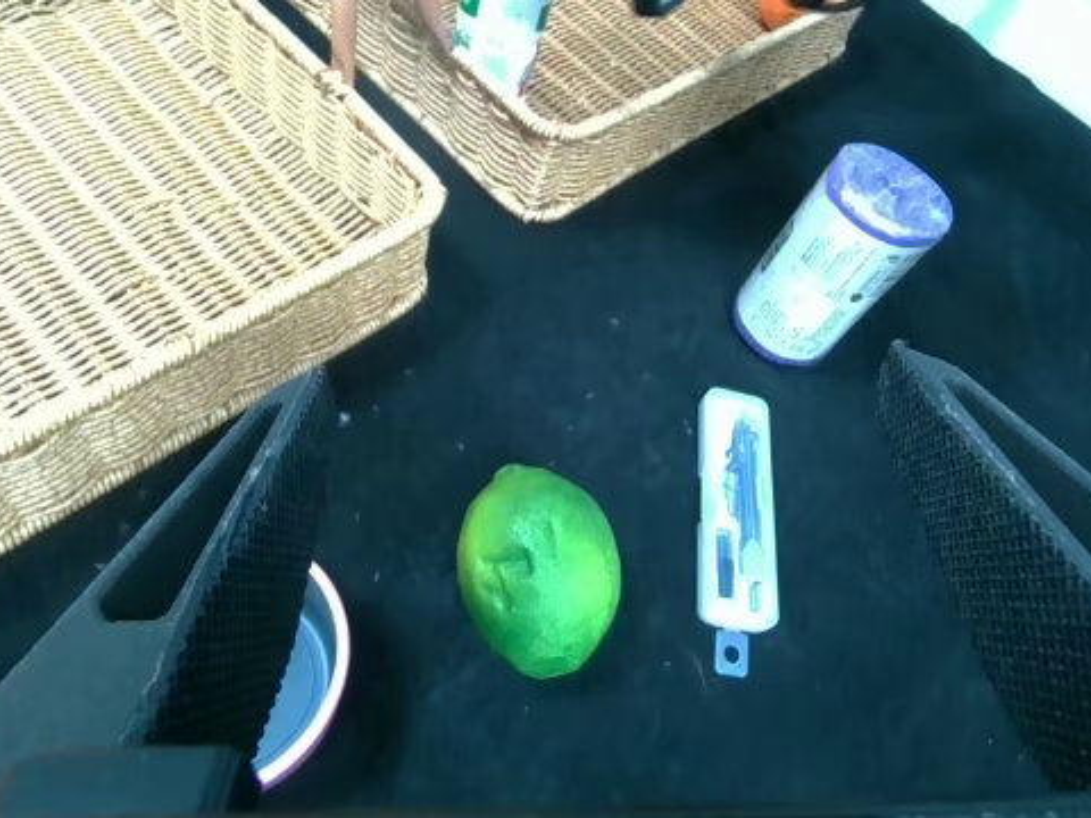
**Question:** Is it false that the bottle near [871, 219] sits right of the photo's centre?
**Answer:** no

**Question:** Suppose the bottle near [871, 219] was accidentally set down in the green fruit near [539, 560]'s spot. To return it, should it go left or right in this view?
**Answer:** right

